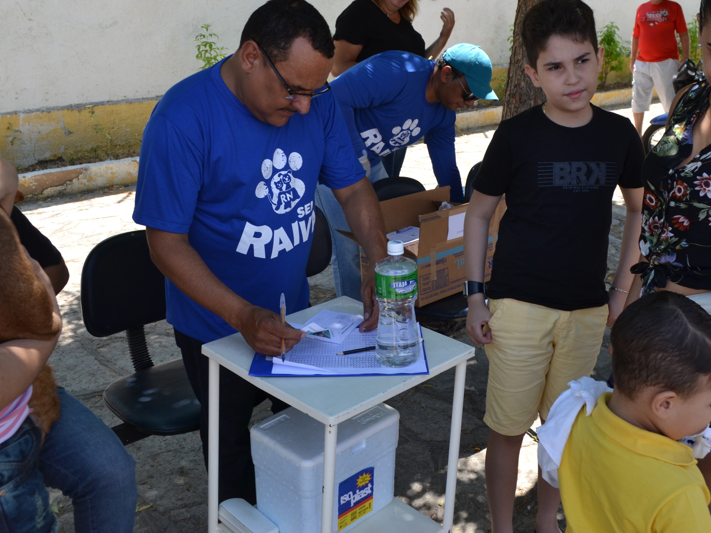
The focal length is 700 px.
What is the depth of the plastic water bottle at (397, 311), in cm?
213.7
